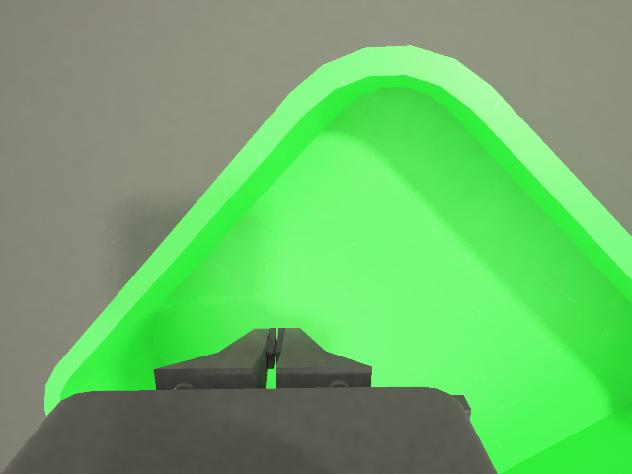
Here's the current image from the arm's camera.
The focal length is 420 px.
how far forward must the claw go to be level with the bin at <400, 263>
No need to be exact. About 74 mm
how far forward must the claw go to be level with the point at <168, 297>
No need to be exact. About 105 mm
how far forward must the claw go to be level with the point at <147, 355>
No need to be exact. About 98 mm
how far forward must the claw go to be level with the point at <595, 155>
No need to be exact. About 60 mm
